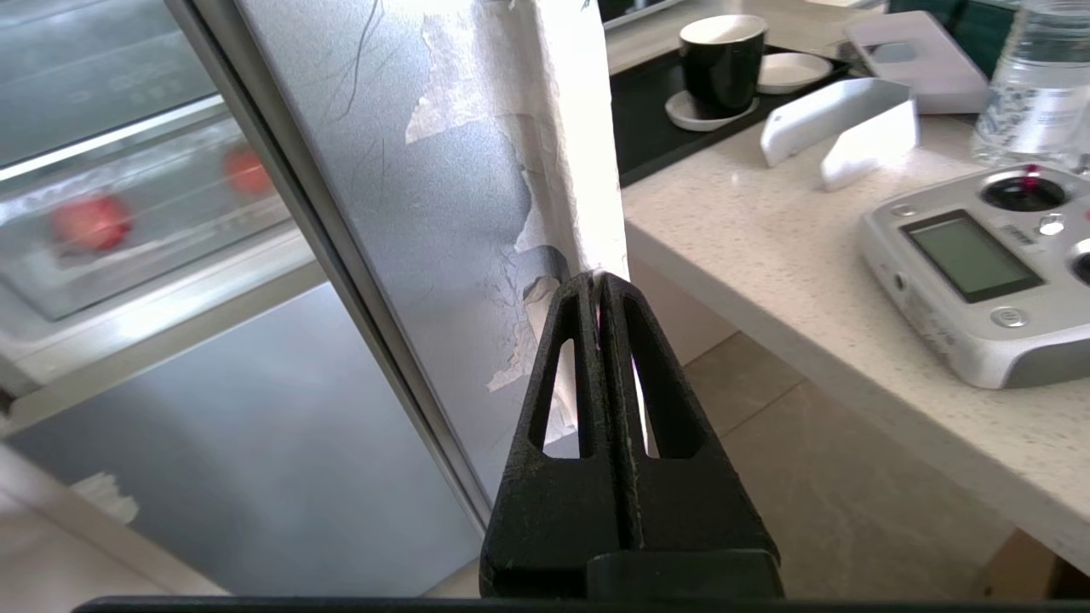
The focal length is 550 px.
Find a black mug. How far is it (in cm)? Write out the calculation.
Location: (720, 39)
Edges: (680, 56), (759, 70)
Apparent size = sqrt((759 - 680)**2 + (70 - 56)**2) = 80 px
Actual size ~ 8.8 cm
Depth = focal length * actual size / apparent size = 550 * 8.8 / 80 = 60.5 cm
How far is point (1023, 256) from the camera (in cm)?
34.6
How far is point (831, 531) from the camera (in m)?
1.10
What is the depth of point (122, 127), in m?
0.59
